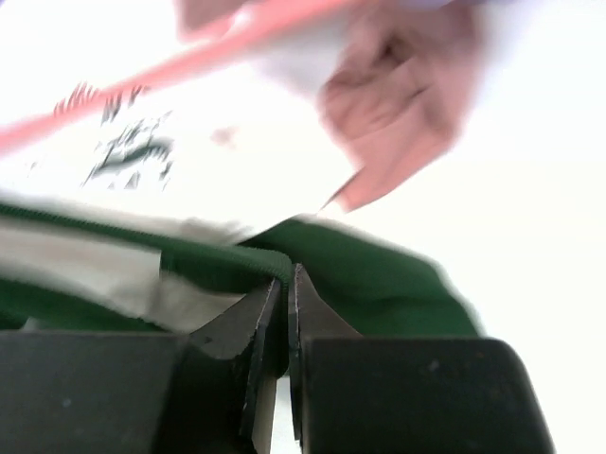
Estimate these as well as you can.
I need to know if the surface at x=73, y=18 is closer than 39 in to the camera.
Yes
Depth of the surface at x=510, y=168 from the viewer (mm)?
286 mm
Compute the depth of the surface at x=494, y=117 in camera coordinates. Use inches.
11.9 in
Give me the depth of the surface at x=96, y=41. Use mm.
483 mm
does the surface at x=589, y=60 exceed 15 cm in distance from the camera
Yes
